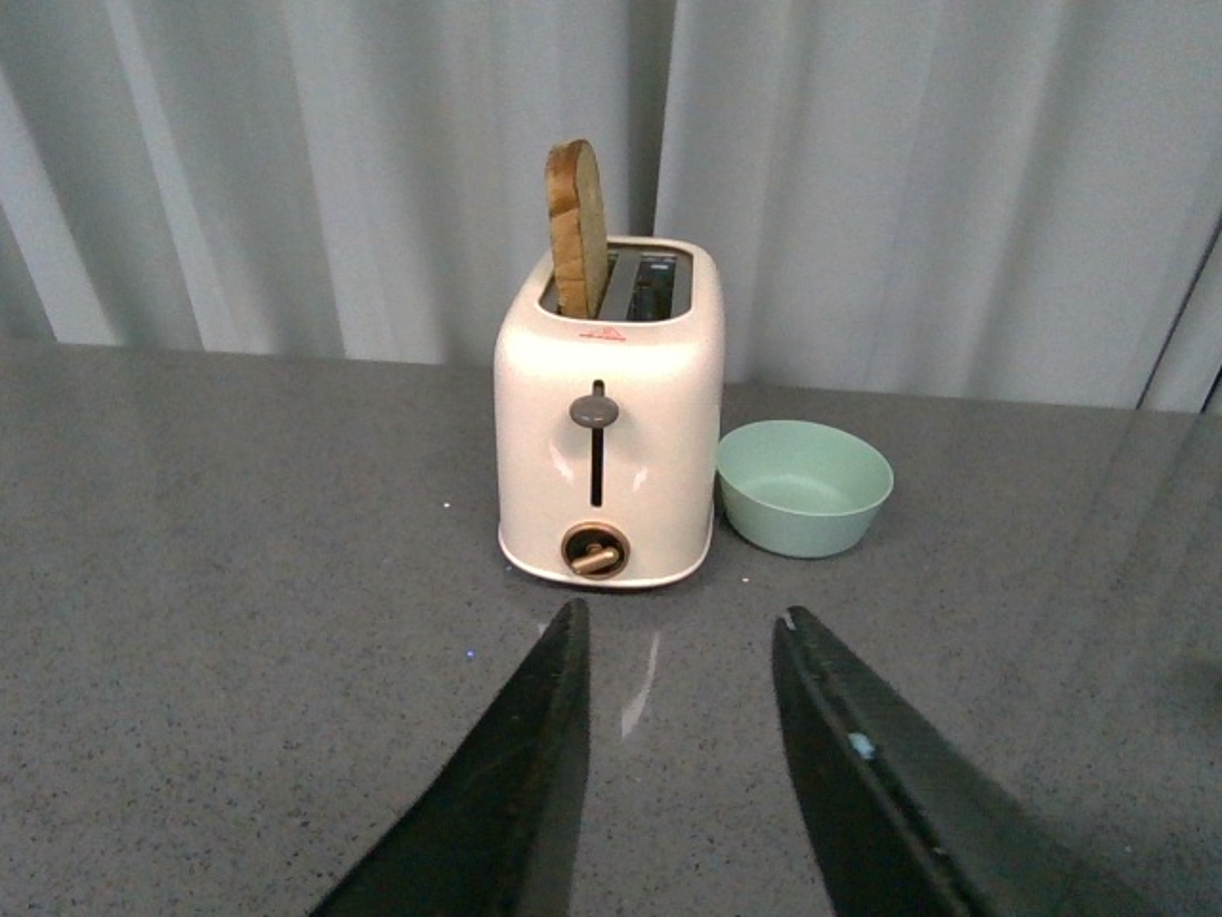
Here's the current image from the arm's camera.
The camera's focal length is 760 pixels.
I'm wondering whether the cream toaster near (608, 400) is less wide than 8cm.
No
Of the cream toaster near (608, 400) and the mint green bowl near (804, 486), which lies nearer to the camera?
the cream toaster
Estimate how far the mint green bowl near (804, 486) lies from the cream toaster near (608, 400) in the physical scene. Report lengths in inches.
Roughly 9.9in.
